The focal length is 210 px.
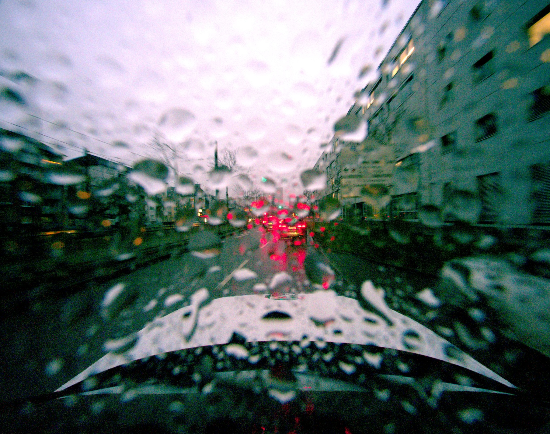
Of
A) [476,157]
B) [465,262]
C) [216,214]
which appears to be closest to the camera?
[465,262]

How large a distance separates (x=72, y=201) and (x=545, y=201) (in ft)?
191

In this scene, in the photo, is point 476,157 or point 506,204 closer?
point 506,204

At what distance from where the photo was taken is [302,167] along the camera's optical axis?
10.2 meters

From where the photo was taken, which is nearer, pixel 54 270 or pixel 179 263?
pixel 54 270

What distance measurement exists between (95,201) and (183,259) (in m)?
54.8

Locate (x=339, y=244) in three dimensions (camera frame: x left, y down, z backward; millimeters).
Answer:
(-2993, 1413, -10210)

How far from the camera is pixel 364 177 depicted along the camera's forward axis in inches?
371

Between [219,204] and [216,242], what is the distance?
643cm

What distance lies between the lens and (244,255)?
839 cm

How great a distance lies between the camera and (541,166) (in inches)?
390

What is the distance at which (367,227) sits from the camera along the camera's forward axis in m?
16.6

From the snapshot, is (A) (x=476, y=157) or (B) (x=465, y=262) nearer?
(B) (x=465, y=262)

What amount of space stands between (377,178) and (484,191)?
8.42 metres

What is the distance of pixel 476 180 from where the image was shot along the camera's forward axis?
12.9 m

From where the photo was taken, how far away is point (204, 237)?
1439cm

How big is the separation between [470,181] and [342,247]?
10.7 metres

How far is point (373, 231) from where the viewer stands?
528 inches

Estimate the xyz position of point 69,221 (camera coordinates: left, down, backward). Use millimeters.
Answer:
(47672, 1204, -46784)

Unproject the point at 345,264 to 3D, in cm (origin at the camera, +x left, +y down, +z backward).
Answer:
(-210, 152, -652)

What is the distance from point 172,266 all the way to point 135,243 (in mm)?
2108

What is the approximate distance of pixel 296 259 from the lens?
480 inches

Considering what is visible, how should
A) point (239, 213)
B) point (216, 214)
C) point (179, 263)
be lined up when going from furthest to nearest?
point (239, 213), point (216, 214), point (179, 263)
